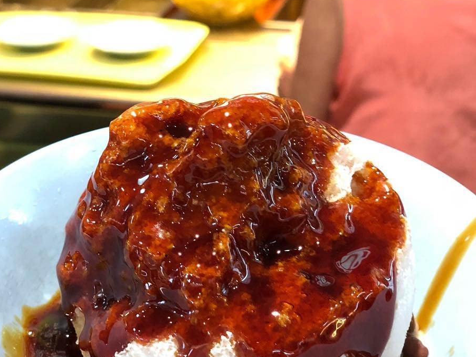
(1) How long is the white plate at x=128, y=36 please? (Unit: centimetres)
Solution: Maybe 14.7 centimetres.
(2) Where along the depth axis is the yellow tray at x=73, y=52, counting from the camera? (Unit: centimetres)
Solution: The yellow tray at x=73, y=52 sits about 175.0 centimetres away.
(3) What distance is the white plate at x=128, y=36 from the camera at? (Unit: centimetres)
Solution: Maybe 175.3 centimetres.
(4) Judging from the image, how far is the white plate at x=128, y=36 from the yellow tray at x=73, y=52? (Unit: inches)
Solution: About 3.5 inches, straight-line.
